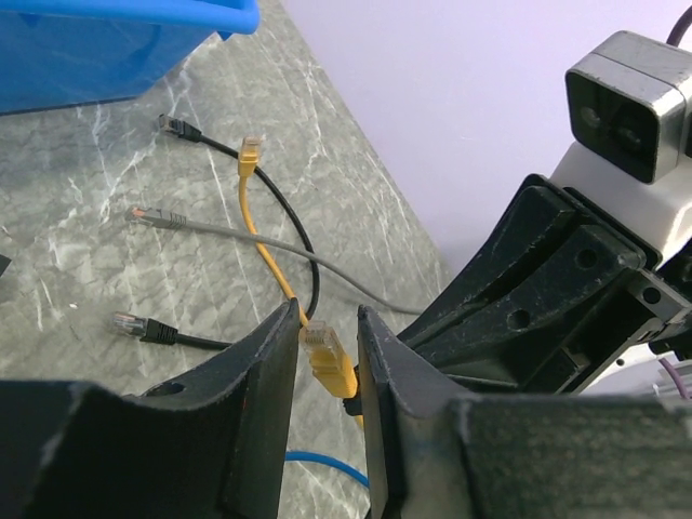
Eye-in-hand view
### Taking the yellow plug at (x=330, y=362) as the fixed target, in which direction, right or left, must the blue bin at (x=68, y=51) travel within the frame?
right

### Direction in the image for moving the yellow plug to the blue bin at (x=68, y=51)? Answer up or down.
up

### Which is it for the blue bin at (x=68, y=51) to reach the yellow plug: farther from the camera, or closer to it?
closer

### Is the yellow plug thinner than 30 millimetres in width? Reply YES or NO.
YES

